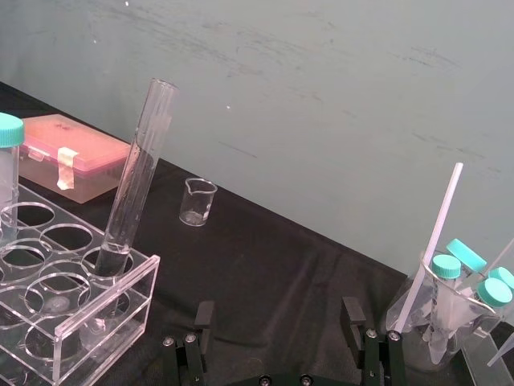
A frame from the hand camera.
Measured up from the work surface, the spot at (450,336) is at 4.1 cm.
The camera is 22.9 cm above the work surface.
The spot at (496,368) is 2.2 cm above the work surface.
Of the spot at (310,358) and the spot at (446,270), the spot at (446,270) is higher.
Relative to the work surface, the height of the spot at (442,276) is 9.9 cm.
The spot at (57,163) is 4.1 cm above the work surface.
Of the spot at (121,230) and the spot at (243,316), the spot at (121,230) is higher.
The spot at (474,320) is 6.9 cm above the work surface.
